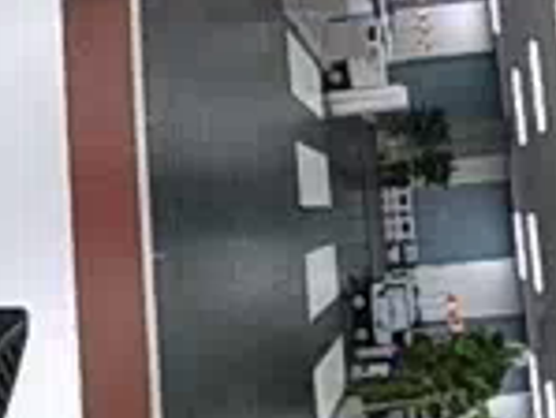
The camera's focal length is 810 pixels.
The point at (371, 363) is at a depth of 9.06 m.
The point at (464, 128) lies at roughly 9.61 m from the camera.
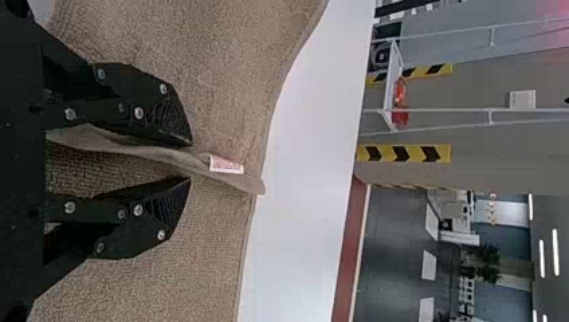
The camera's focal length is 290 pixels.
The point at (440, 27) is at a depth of 2.15 m.
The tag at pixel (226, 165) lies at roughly 0.22 m from the camera.
